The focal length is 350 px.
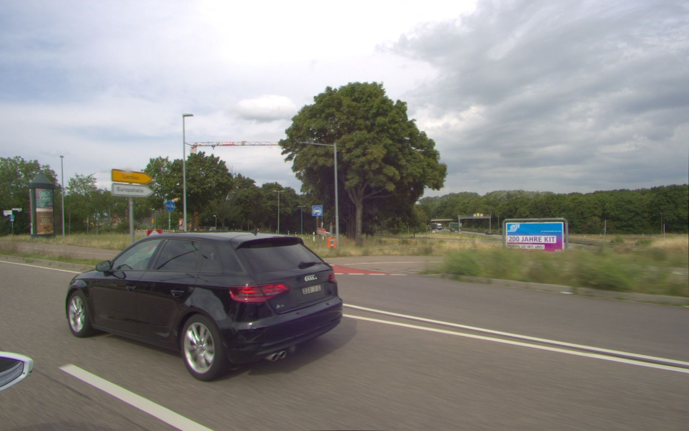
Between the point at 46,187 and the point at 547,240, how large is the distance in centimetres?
5754

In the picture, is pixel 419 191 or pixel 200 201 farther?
pixel 200 201

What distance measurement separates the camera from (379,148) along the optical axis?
2300cm

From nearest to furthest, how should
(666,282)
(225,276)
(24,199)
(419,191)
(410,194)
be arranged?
(225,276) < (666,282) < (419,191) < (410,194) < (24,199)

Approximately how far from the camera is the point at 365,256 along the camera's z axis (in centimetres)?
1861

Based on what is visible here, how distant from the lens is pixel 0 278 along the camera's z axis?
9974mm

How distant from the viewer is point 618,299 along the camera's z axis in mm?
7539

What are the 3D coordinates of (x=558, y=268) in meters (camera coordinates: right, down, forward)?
(5.47, 1.13, 9.04)

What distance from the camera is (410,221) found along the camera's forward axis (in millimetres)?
35882

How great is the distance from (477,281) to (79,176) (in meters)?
63.0

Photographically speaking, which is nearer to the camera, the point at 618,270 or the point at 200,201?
the point at 618,270

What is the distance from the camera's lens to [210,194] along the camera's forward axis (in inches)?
2406

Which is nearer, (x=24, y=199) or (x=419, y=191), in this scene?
(x=419, y=191)

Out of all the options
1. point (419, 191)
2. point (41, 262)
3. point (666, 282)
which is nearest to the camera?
point (666, 282)

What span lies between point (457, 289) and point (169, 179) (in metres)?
53.8

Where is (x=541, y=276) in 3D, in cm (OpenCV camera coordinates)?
(502, 133, 902)

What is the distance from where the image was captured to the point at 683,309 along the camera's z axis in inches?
260

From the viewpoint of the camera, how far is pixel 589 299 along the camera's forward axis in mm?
7627

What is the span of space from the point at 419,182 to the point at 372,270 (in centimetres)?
1639

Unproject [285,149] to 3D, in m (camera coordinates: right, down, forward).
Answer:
(-4.98, -5.90, 29.70)

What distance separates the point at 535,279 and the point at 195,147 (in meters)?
79.5

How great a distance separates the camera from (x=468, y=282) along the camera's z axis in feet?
32.9

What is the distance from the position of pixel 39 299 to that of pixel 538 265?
1137 centimetres
